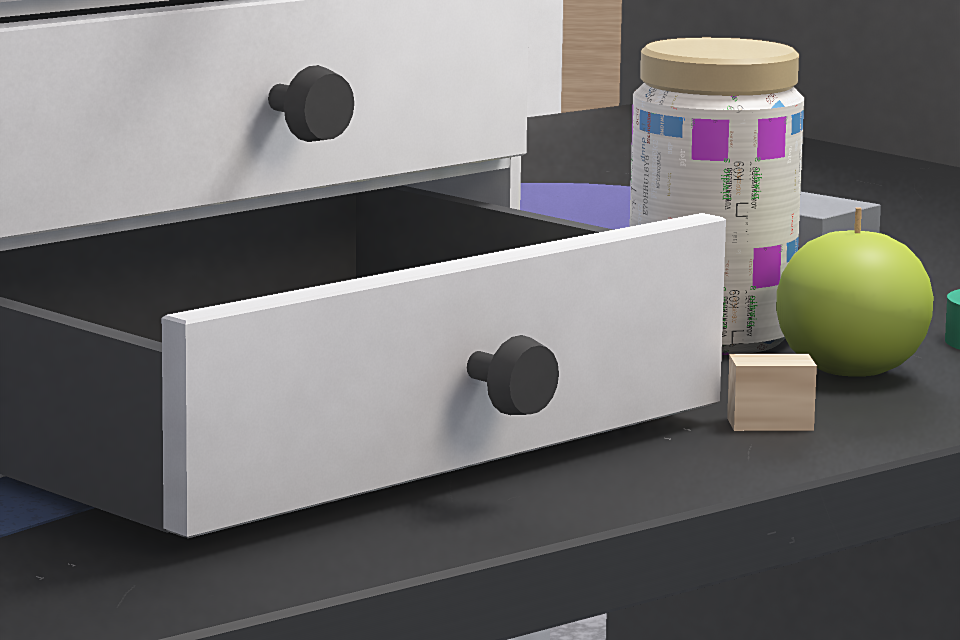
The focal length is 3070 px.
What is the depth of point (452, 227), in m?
1.238
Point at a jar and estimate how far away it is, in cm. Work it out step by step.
Position in the image: (724, 163)
Edges: (630, 192), (799, 199)
Apparent size = √((799 - 630)² + (199 - 192)²) = 169 px
True size ≈ 6.9 cm
Depth = focal length × true size / apparent size = 3070 × 6.9 / 169 = 125.3 cm
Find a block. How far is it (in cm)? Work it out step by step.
Position in the image: (771, 392)
Edges: (728, 392), (815, 392)
Apparent size = 815 - 728 = 87 px
True size ≈ 3.3 cm
Depth = focal length × true size / apparent size = 3070 × 3.3 / 87 = 116.4 cm
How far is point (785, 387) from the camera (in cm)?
115.0
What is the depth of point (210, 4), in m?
1.097
